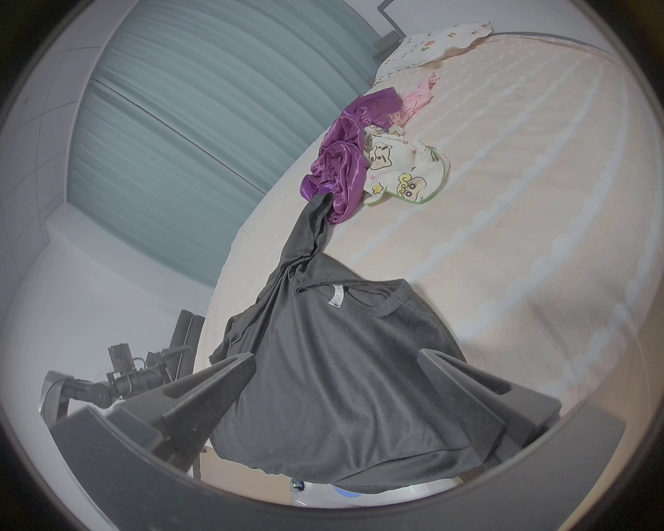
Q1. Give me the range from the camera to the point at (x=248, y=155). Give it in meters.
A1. Estimated at 1.301 meters.

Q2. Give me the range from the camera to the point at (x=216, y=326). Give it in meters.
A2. Estimated at 0.608 meters.

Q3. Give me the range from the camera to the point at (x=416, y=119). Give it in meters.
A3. Estimated at 0.313 meters.

